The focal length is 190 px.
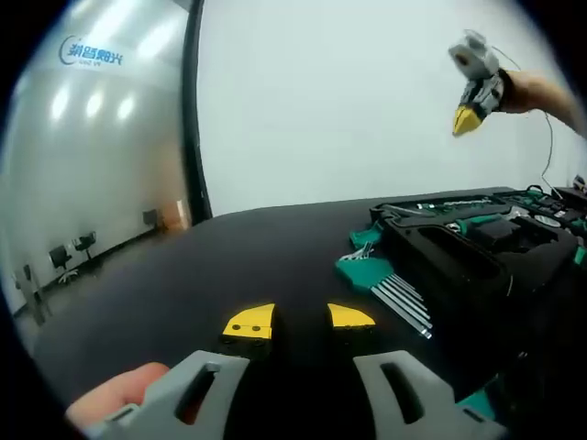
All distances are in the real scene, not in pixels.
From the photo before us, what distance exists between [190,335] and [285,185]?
0.52m

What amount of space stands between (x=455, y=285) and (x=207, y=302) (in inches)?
7.82

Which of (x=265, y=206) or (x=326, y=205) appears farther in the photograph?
(x=265, y=206)

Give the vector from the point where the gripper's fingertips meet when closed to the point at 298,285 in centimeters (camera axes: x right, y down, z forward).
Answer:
(0.4, 1.1, 5.0)

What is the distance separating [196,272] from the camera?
0.22m

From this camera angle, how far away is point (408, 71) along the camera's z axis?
0.41m

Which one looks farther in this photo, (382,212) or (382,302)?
(382,212)

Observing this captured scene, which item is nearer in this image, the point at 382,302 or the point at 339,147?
the point at 382,302

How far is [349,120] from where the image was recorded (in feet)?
1.67

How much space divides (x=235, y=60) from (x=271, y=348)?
769mm

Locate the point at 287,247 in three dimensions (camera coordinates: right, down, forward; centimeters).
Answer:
(-1.3, 3.8, 26.5)

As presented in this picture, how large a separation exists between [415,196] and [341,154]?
0.820 ft

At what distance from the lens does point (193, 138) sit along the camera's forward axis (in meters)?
0.56

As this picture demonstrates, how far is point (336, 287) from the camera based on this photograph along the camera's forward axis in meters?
0.16

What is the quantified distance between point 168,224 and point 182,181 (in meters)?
0.15

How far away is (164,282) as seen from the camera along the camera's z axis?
0.20m

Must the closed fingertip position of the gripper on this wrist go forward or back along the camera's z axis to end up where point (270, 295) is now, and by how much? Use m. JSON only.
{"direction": "forward", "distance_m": 0.038}

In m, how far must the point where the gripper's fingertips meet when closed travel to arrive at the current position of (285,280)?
0.06

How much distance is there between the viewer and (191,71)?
0.49 metres

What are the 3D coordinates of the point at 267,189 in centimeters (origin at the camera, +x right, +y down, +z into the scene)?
(-9.4, -9.6, 60.0)

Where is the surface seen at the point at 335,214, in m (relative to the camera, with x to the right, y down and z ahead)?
(0.079, -0.010, 0.403)

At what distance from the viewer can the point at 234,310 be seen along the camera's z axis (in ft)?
0.47

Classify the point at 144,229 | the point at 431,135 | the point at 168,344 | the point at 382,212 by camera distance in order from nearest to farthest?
1. the point at 168,344
2. the point at 382,212
3. the point at 144,229
4. the point at 431,135

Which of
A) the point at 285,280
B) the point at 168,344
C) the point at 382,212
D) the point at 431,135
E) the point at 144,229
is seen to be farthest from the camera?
the point at 431,135

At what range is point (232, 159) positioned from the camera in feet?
1.92

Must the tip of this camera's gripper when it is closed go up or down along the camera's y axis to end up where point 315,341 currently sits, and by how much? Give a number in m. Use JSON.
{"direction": "down", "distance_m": 0.026}

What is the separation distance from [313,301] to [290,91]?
0.58 m
